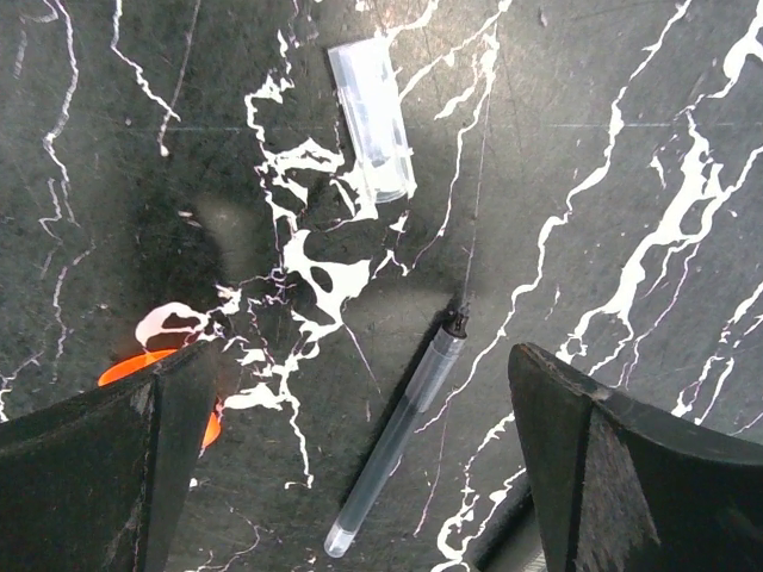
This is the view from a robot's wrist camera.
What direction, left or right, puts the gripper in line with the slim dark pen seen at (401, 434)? right
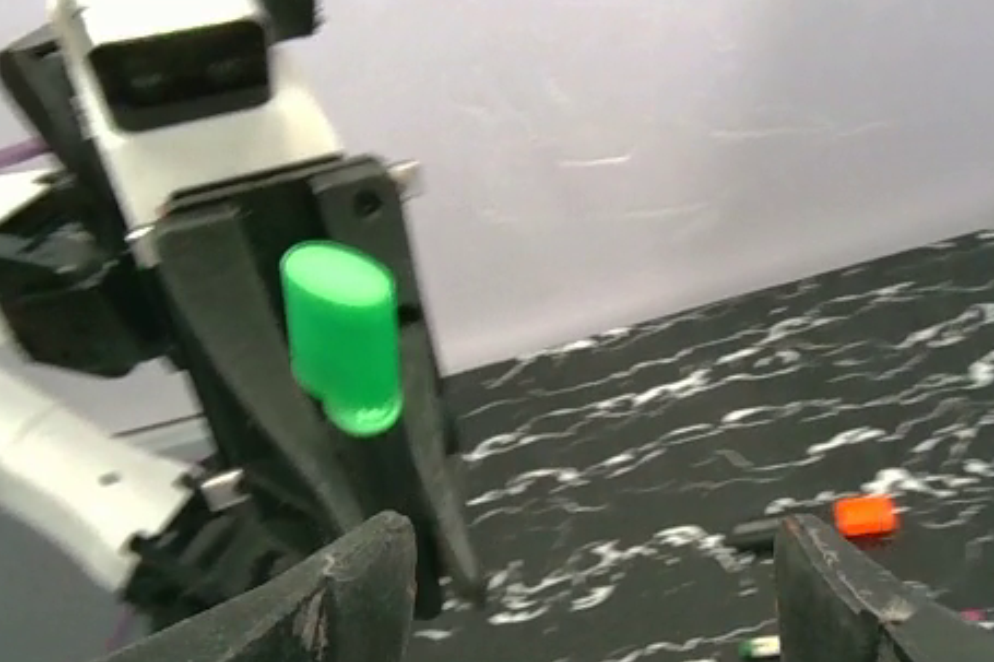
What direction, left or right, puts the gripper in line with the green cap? left
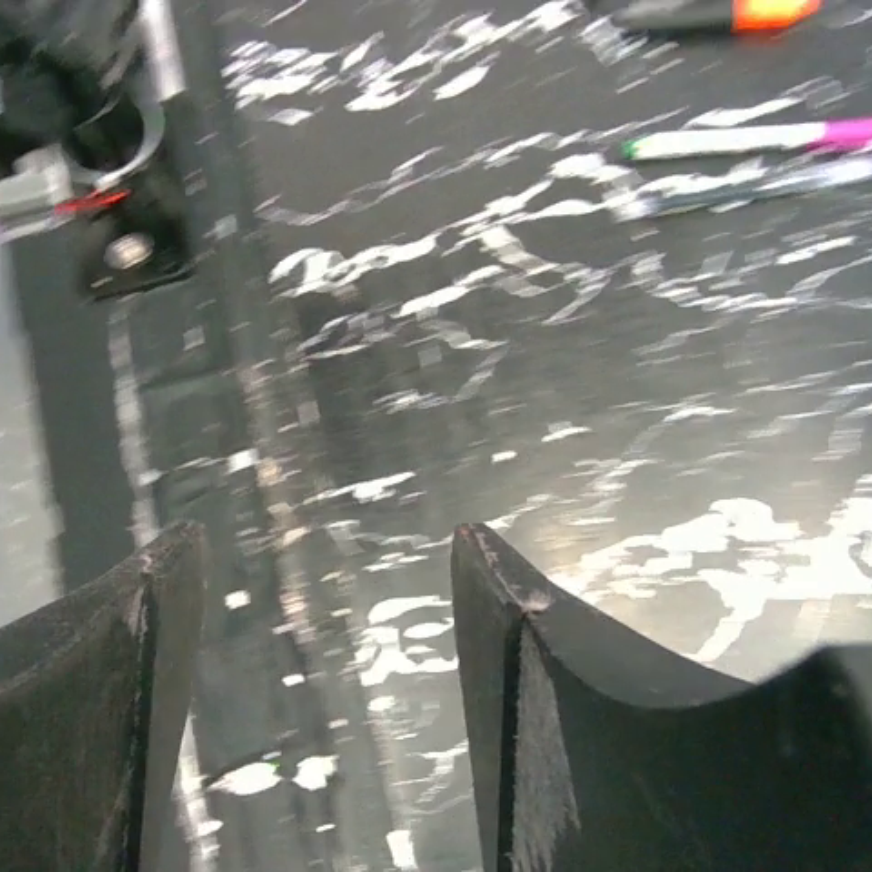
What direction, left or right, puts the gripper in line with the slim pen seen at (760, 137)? right
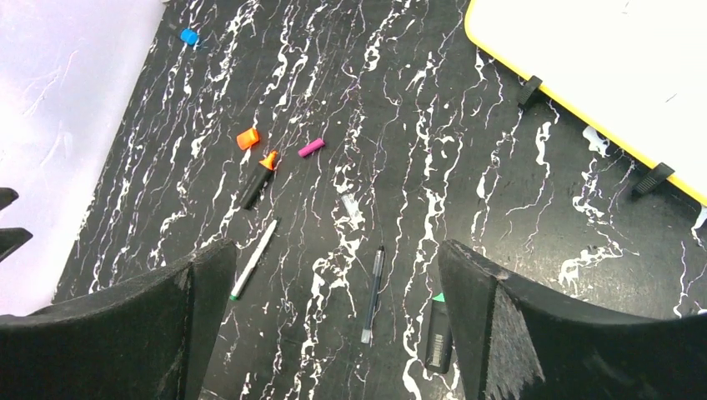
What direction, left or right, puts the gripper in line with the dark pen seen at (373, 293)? right
